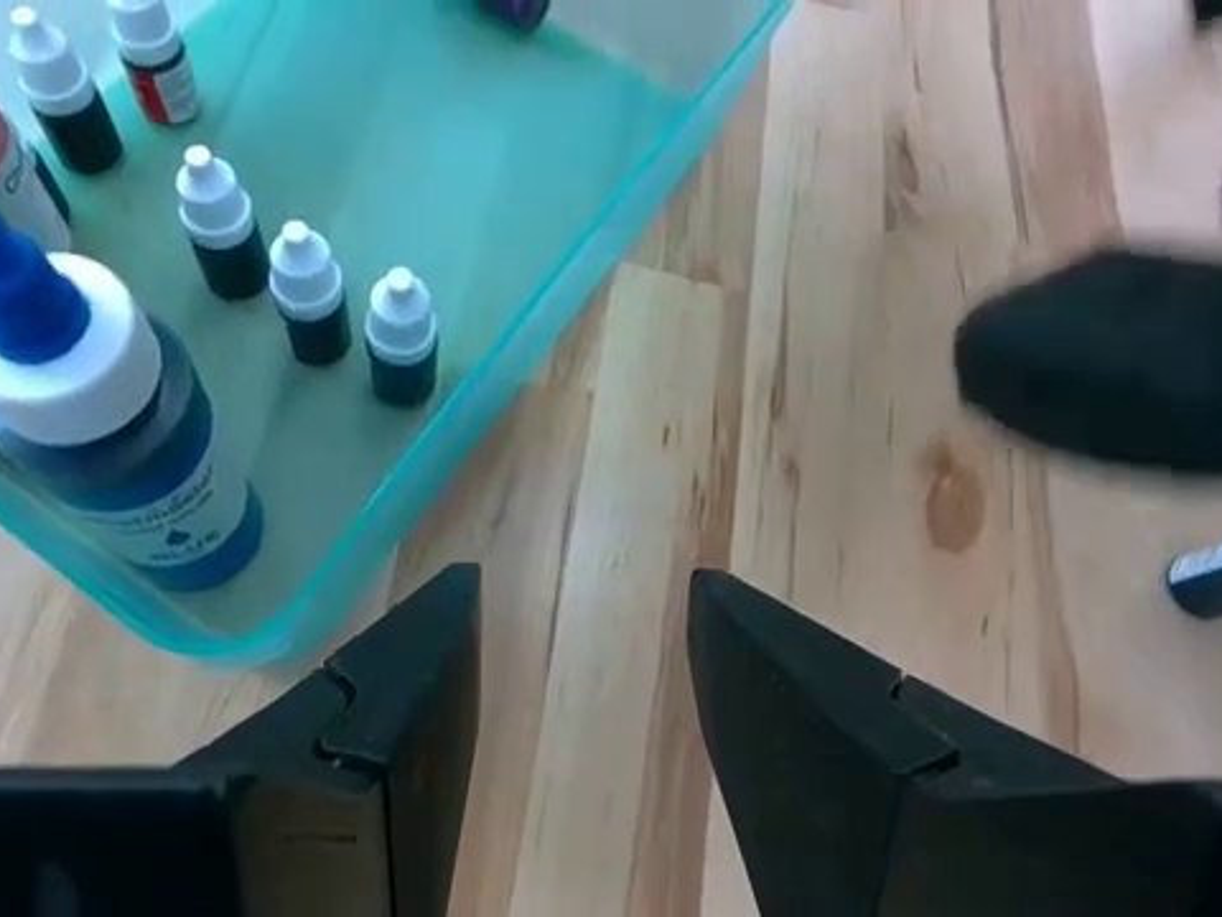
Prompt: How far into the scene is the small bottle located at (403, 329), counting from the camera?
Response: 20.6 cm

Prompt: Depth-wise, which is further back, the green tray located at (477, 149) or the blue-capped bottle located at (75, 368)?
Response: The green tray

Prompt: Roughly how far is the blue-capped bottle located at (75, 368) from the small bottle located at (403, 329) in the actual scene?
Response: 9.0 cm

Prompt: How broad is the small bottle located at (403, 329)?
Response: 1.7 cm

